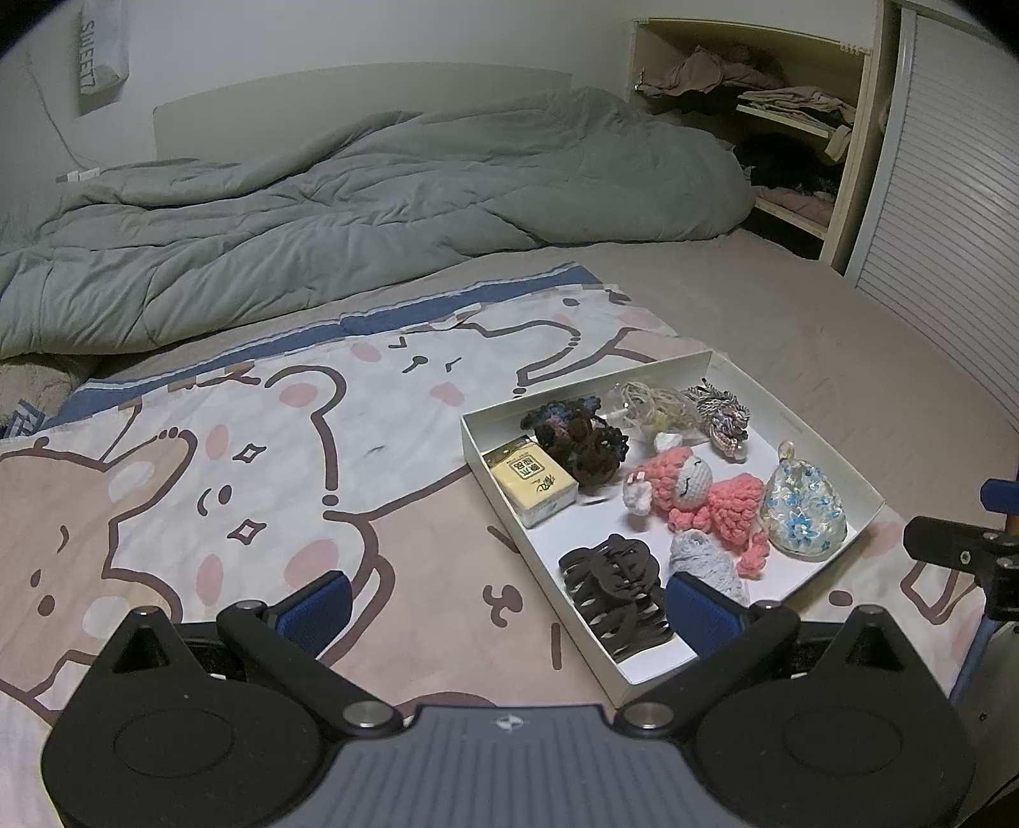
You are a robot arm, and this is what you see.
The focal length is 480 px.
gripper aperture needed for the yellow packet?
a: 1.4 inches
b: 2.1 inches
Answer:
b
How far from the pink crochet doll seen at column 707, row 494 is the yellow packet seen at column 532, row 478?
a: 11.1 inches
b: 21.4 inches
c: 5.8 inches
d: 3.0 inches
Answer:
c
How long would a straight line from the bear blanket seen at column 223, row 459 to the floral pouch seen at column 806, row 510 be?
a: 85.3 inches
b: 43.5 inches
c: 22.1 inches
Answer:
c
